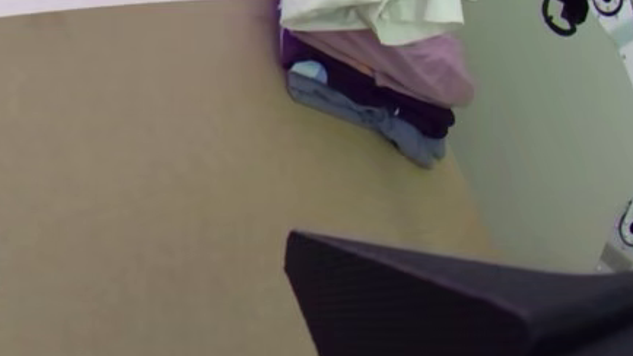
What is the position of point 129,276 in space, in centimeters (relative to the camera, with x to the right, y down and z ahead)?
(-16.1, 9.0, 41.9)

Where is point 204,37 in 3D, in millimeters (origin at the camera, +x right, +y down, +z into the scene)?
(-133, -173, 591)

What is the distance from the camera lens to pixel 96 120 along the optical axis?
0.450 meters

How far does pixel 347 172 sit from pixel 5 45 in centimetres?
44.7

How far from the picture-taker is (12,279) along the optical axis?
1.136 ft

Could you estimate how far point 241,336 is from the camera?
0.476 meters

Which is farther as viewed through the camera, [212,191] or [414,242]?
[414,242]

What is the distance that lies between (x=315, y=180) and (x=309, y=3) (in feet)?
0.695

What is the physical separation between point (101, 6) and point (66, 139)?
17.9 centimetres

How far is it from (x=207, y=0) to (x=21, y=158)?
345 millimetres

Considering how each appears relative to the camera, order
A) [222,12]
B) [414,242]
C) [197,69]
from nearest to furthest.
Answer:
[197,69] < [222,12] < [414,242]

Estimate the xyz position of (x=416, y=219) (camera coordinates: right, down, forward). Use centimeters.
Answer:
(15.1, 6.2, 74.1)

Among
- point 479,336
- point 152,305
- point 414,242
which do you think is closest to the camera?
point 479,336

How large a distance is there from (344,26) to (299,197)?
8.31 inches

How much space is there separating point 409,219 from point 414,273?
0.665 m

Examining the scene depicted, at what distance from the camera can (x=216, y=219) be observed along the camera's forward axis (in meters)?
0.505

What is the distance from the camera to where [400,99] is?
2.347 ft

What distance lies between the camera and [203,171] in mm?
515

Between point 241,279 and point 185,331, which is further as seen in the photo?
point 241,279

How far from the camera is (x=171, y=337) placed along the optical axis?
0.426 m

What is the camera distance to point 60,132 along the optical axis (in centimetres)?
41.9

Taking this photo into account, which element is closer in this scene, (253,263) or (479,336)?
(479,336)

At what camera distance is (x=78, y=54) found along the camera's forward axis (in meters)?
0.460
